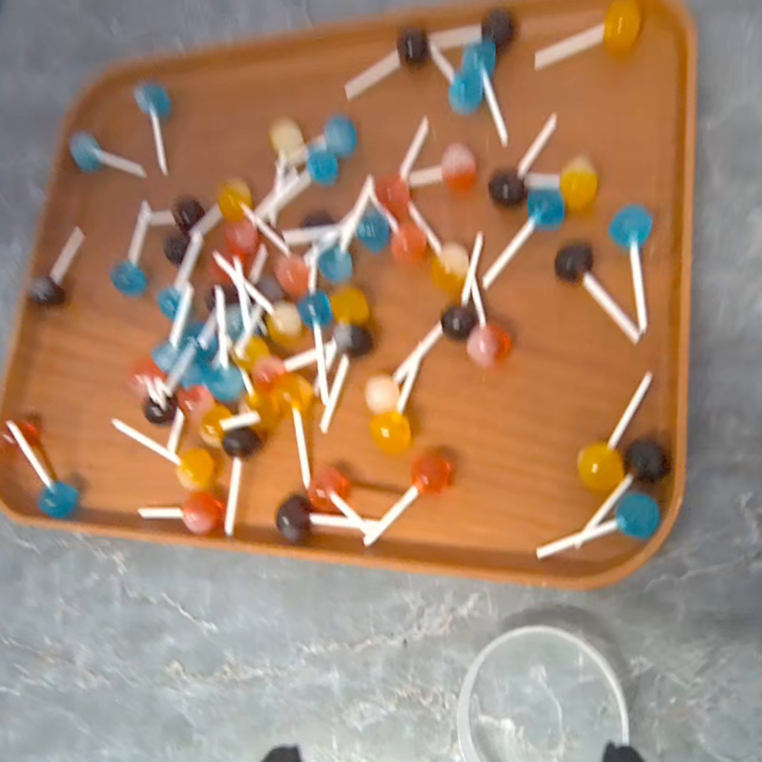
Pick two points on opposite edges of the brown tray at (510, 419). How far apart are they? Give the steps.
Actual span ≈ 22.7 cm
Edge pixels: (329, 560), (364, 19)
Apparent span = √((364 − 329)² + (560 − 19)²) = 542 px
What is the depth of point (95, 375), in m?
0.291
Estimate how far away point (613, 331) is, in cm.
22.4
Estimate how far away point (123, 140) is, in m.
0.318
